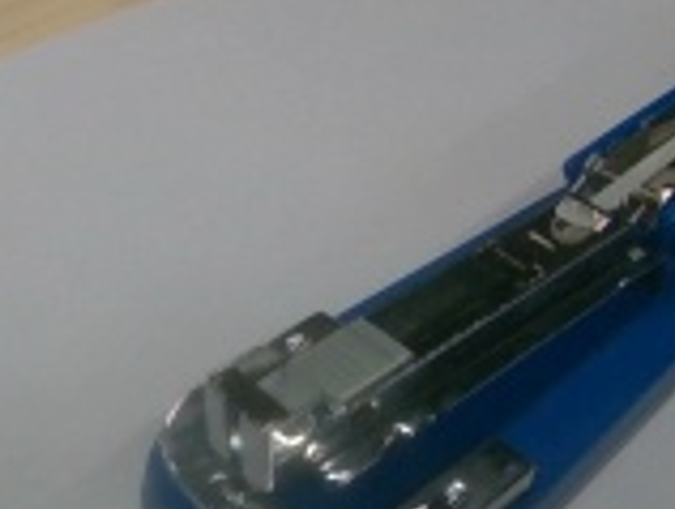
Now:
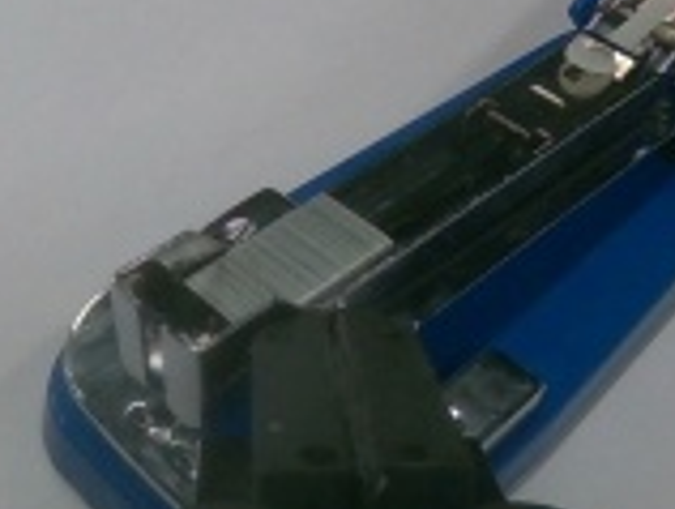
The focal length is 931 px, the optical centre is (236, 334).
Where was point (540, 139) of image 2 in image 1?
[535, 273]
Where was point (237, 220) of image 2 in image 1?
[295, 336]
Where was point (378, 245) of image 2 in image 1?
[401, 357]
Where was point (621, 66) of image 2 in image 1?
[599, 221]
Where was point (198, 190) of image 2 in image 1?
[266, 311]
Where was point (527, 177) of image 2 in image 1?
[521, 305]
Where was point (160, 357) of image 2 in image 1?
[239, 438]
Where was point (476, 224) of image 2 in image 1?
[480, 341]
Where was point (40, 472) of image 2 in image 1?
out of view
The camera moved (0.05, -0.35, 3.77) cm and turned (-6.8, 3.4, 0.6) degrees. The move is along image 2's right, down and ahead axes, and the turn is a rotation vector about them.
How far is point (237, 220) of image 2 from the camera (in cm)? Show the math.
In image 1: (295, 336)
Lens distortion: small
With the camera's turn undone = (295, 336) rotated by (6.8, -3.4, -0.6) degrees = (239, 225)
Disparity in y = 225 - 220 = 5 px, too small to triangulate
Estimated depth ~ 10.4 cm
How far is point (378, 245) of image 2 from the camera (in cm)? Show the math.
In image 1: (401, 357)
Lens distortion: small
With the camera's turn undone = (401, 357) rotated by (6.8, -3.4, -0.6) degrees = (345, 245)
Disparity in x = 345 - 378 = -33 px
Pixels from centre = 345 - 236 = 109 px
Depth = (focal length * move right - pixels from centre * move ahead) / disparity = (931 * 0.05 - 109 * 3.77) / (-33) = (46.55 - 410.93) / (-33) = -364.38 / (-33) = 11.0 cm
